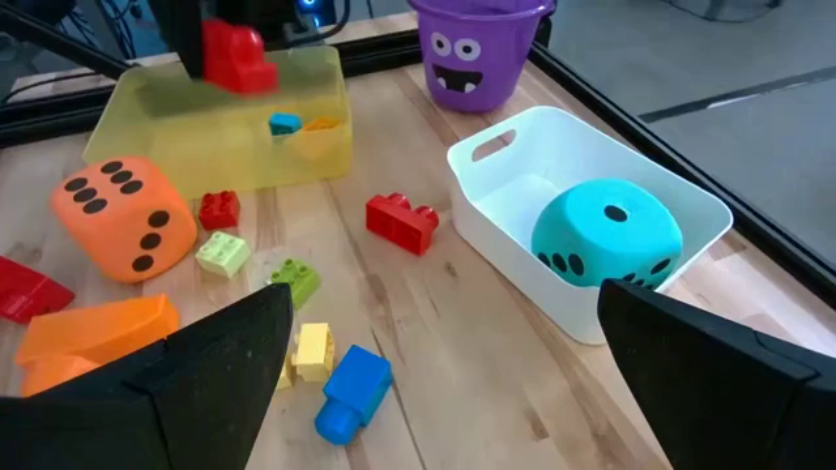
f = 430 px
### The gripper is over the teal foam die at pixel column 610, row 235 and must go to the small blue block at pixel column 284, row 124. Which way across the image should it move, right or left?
left

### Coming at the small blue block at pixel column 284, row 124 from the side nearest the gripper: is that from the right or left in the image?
right

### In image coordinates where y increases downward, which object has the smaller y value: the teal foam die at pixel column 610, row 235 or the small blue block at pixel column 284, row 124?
the small blue block

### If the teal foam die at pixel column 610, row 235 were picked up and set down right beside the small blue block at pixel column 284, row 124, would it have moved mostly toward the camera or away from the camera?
away from the camera

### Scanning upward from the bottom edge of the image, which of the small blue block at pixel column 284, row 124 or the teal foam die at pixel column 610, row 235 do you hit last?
the small blue block

